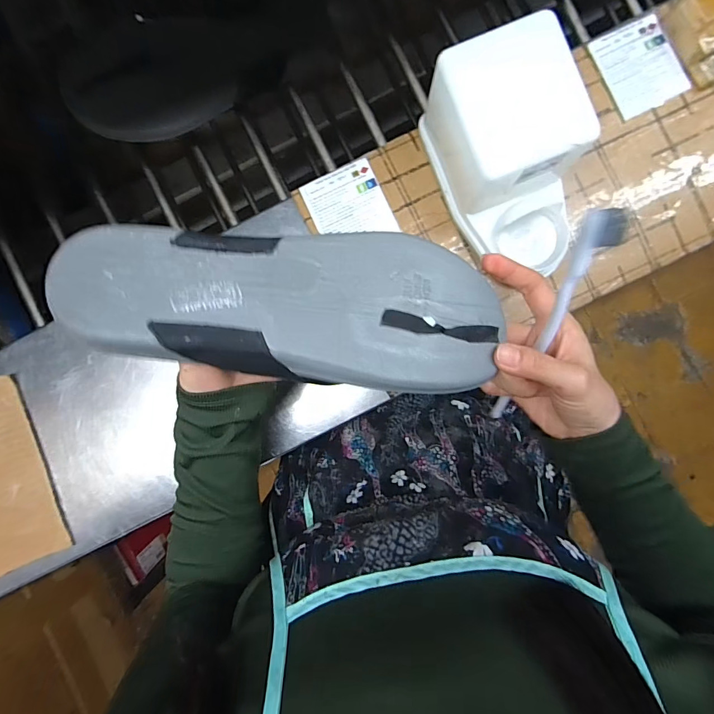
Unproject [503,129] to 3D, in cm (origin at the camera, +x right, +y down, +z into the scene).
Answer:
(11.3, -17.6, 31.6)

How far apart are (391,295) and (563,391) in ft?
0.412

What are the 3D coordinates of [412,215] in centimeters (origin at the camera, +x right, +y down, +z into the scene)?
(5.6, -14.3, 41.6)

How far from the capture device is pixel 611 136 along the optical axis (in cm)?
41.3

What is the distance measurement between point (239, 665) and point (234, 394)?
161 millimetres

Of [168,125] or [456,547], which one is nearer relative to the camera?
[456,547]

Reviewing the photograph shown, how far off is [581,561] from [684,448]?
129.1 cm

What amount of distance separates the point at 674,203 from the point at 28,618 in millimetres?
1023

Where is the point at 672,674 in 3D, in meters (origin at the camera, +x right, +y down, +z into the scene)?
(0.142, 0.142, 0.184)

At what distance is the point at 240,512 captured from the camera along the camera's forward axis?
1.156ft

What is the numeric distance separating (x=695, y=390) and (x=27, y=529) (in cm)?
155.1

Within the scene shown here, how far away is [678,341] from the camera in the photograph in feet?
3.932

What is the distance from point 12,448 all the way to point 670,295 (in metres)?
1.565

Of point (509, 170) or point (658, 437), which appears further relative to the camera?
point (658, 437)

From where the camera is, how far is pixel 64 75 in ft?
1.267

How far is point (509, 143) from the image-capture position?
12.49 inches

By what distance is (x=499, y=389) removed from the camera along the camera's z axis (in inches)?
12.02

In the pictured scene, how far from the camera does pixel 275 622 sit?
0.230 m

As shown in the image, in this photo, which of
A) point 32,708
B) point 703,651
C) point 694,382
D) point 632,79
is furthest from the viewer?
point 694,382

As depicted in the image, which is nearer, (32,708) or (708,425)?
(32,708)

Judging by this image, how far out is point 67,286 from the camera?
230 mm

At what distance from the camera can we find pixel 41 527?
43.1 centimetres

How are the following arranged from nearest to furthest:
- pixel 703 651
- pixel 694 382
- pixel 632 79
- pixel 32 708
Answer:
pixel 703 651, pixel 632 79, pixel 32 708, pixel 694 382
